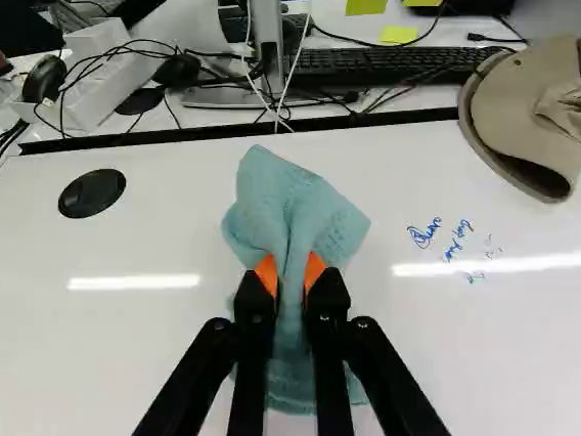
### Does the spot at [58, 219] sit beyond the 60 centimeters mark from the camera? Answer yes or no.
No.

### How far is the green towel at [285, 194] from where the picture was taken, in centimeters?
The depth is 16.5 centimeters.

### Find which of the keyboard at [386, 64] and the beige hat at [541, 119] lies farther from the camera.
That's the keyboard.

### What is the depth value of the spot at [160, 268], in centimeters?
26.3 centimeters from the camera.

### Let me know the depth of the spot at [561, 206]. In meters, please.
It's roughly 0.291 meters from the lens.

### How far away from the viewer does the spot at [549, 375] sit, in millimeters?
Somewhere near 194 millimeters.

